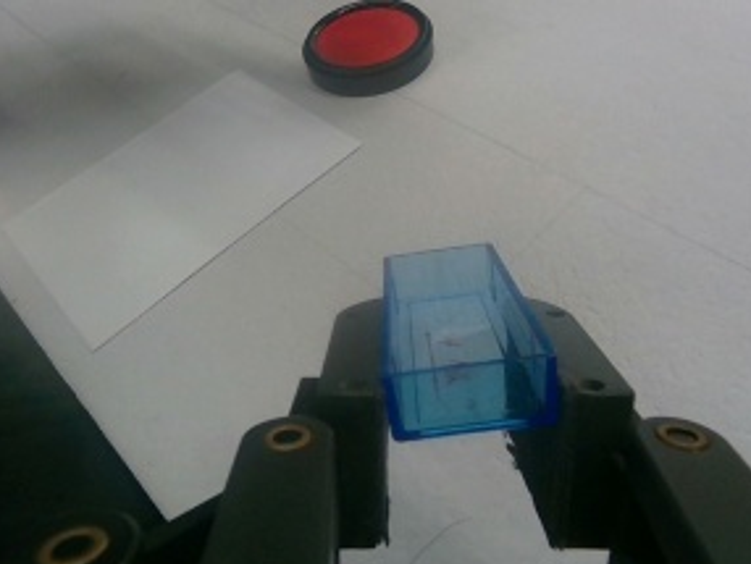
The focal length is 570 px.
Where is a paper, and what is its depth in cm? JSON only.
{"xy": [143, 219], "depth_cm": 26.4}
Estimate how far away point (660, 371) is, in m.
0.187
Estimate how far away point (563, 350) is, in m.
0.085
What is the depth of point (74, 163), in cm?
29.4
